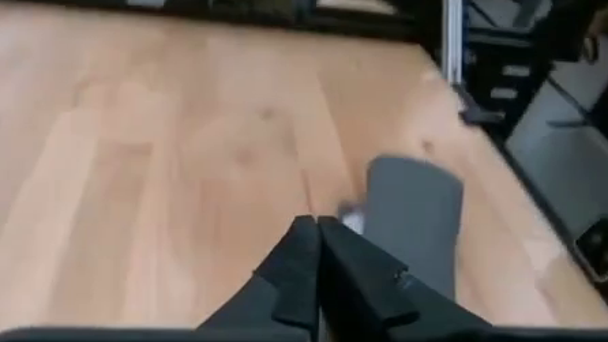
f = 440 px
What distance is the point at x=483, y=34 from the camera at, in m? 0.710 m.
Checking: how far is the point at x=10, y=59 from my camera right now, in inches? 19.0 in.
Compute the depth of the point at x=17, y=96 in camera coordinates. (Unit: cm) 43.2 cm.
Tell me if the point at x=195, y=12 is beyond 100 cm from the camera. No.
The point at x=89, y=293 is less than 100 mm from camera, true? No.
